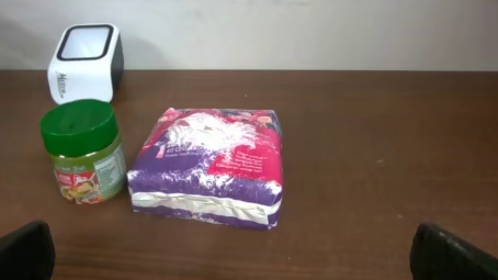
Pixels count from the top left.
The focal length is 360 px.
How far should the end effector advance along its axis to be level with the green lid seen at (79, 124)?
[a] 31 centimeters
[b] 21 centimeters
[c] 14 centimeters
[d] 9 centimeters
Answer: [b] 21 centimeters
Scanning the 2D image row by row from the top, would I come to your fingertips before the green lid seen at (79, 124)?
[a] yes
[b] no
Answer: [b] no
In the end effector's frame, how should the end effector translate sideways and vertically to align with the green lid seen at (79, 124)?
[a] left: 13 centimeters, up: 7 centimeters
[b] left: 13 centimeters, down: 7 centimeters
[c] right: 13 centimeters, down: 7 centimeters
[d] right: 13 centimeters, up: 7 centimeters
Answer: [b] left: 13 centimeters, down: 7 centimeters
